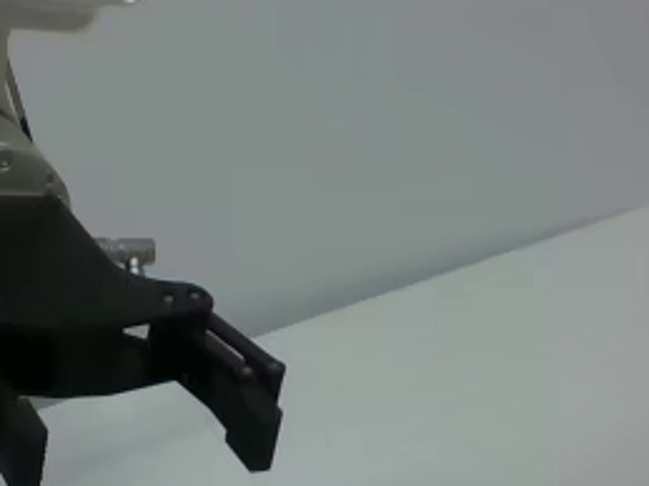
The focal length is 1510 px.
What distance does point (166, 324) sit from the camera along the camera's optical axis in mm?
454

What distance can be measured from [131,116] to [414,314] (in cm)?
20.6

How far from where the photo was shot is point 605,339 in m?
0.778

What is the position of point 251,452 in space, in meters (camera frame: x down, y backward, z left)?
(0.064, -0.460, 0.022)

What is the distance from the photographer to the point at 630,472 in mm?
621

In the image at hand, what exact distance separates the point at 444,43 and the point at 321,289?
0.170 meters

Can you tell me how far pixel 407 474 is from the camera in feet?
2.201

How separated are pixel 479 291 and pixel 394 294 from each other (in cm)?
6.1

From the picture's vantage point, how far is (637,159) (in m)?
0.993

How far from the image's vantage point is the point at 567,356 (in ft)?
2.517

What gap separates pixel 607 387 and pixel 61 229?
0.329 meters

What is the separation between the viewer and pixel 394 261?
38.05 inches

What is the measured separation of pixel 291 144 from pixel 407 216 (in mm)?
90

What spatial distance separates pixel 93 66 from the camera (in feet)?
2.922

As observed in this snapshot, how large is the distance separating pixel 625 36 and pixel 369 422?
0.357 metres

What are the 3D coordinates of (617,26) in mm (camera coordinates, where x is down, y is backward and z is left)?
(-136, -969, -183)

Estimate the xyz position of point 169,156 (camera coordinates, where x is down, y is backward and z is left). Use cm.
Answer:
(-5.2, -91.3, 9.4)

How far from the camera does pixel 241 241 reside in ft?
3.074

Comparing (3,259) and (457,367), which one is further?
(457,367)

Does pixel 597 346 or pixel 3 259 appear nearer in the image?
pixel 3 259
